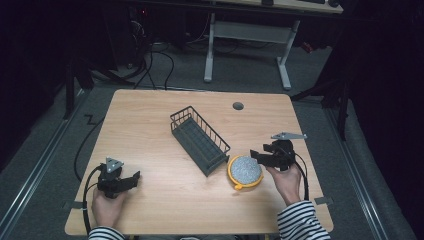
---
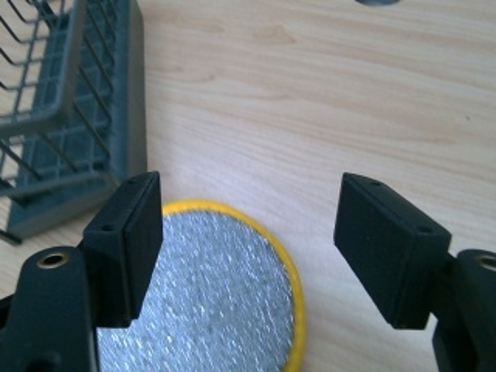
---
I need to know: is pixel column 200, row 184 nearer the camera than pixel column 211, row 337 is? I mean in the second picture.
No.
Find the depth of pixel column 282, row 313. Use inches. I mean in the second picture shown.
6.3 inches.
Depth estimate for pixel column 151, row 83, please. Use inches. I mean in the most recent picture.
11.1 inches.
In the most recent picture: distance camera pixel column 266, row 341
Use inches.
6.1 inches.
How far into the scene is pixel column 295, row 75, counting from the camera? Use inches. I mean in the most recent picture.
10.6 inches.
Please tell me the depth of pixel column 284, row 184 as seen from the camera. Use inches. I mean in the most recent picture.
8.8 inches.
